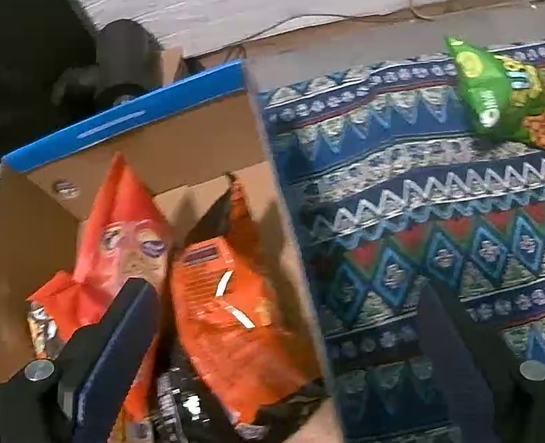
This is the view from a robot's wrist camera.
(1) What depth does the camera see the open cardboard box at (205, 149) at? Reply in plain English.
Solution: Looks like 13.4 in.
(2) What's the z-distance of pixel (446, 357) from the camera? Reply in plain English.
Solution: It's roughly 3.5 in from the lens.
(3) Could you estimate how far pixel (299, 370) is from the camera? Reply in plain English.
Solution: About 8.6 in from the camera.
